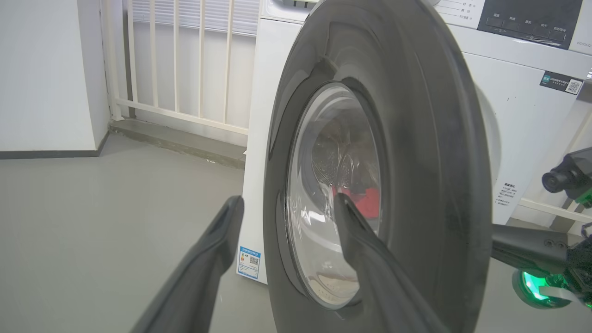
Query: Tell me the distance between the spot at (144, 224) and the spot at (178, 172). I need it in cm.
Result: 50.8cm
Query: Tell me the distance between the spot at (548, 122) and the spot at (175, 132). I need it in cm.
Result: 190.8cm
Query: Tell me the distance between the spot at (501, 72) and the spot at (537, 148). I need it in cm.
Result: 15.8cm
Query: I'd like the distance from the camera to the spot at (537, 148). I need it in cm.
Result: 39.4cm
